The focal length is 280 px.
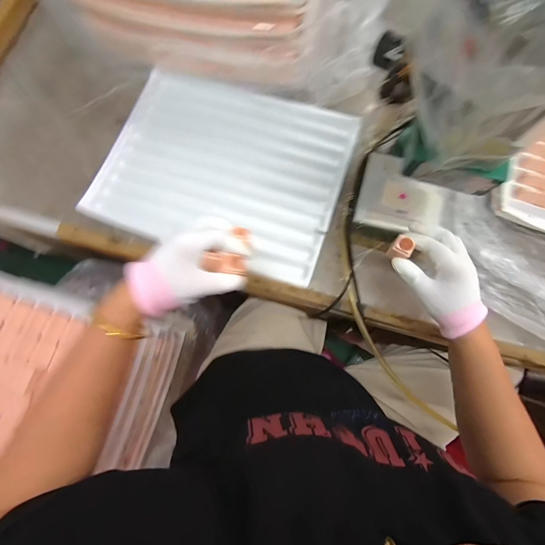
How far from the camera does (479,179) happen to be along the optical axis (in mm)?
284

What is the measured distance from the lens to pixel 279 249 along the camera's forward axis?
0.458 metres

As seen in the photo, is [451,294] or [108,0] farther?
[108,0]

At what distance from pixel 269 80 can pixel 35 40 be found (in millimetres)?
451

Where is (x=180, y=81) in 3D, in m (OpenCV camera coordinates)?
(-0.161, -0.335, 0.494)

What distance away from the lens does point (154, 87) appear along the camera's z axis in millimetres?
500

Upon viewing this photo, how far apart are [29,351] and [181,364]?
0.275m

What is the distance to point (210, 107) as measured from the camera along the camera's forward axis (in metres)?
0.499

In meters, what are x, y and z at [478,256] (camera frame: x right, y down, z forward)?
(0.326, -0.025, 0.447)

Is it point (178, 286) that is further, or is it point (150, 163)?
point (150, 163)

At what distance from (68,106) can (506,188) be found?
77.4 centimetres

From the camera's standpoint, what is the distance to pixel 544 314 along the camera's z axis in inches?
16.81

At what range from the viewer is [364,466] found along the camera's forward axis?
227mm

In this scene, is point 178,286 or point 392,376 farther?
point 392,376

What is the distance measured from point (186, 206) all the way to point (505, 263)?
0.516 m

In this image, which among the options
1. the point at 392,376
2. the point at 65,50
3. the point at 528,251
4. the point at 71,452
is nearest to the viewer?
the point at 71,452

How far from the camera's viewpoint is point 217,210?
19.09 inches

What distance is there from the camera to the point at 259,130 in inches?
20.02

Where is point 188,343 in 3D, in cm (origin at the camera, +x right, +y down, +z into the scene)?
(-18.6, 15.8, 62.8)

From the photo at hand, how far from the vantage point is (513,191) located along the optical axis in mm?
441

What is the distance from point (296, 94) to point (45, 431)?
1.877 feet

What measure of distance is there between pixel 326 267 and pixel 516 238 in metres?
0.305

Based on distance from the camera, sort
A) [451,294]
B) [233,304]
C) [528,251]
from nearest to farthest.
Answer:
[451,294]
[528,251]
[233,304]
